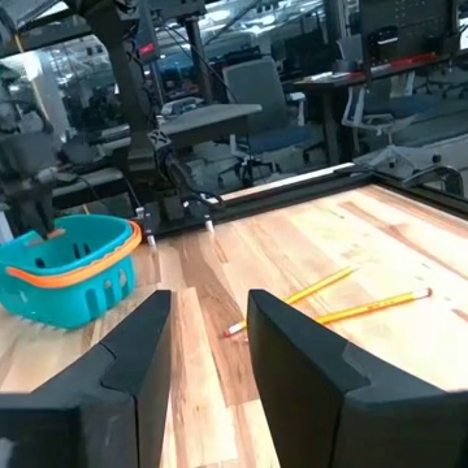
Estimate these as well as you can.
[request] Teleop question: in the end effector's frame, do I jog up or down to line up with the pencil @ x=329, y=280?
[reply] down
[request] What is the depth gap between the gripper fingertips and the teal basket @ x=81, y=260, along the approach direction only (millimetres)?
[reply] 333 millimetres
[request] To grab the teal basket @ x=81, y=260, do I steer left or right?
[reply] left
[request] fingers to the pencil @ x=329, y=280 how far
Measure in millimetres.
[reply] 411 millimetres
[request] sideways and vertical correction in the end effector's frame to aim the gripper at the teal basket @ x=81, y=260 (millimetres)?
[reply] left: 114 millimetres and down: 136 millimetres
